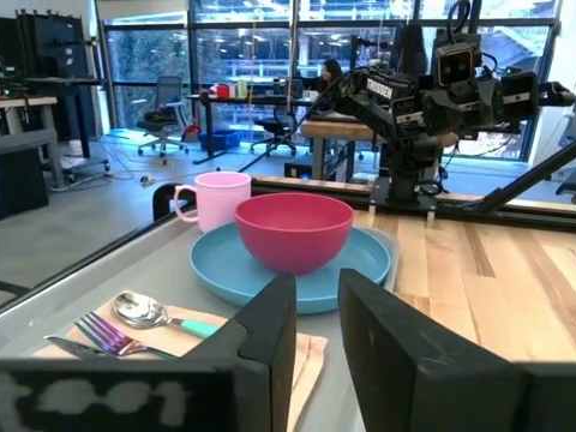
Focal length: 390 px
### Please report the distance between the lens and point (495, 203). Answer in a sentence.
I'd estimate 73 centimeters.

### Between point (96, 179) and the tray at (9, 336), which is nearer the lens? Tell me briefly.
The tray at (9, 336).

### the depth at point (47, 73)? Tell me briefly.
Close to 337 centimeters.

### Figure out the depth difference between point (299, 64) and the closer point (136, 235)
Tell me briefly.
348 centimeters farther.

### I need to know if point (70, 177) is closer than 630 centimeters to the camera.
yes

